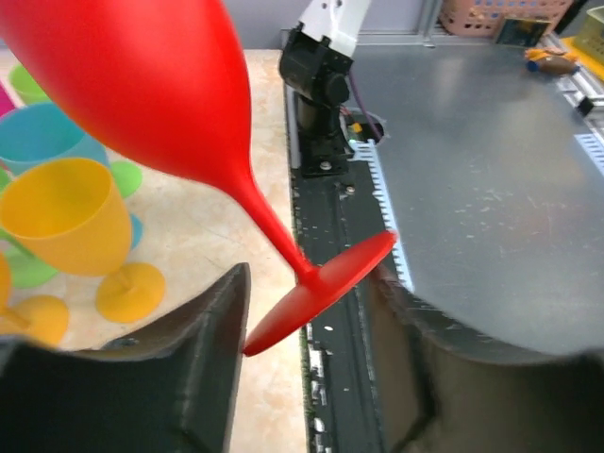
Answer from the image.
depth of the point at (533,310): 41.4 cm
depth of the point at (339,36): 42.7 cm
depth of the point at (563,241): 47.3 cm
depth of the point at (124,97): 11.5 cm
depth of the point at (251,298): 41.5 cm
depth of the point at (176,257): 44.1 cm
distance from camera to the point at (141,200): 48.8 cm
